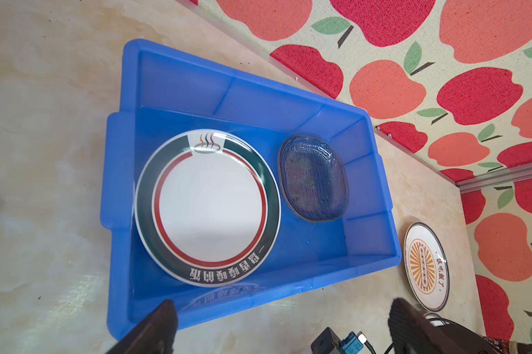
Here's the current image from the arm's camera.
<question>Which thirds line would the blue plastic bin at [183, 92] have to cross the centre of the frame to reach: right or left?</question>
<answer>right</answer>
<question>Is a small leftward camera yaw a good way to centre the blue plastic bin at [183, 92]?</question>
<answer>yes</answer>
